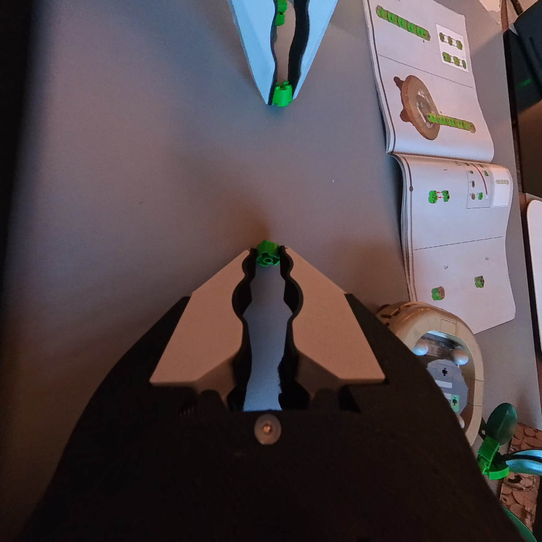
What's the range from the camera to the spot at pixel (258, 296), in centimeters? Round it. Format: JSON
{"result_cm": 16}

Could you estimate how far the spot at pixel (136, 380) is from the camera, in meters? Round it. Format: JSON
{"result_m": 0.06}

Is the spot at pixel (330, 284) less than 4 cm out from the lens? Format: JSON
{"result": false}

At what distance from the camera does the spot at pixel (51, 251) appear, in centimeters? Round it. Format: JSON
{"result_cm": 12}

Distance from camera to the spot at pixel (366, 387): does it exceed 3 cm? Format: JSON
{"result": true}

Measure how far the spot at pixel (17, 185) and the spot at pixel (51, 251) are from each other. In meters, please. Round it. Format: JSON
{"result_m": 0.04}

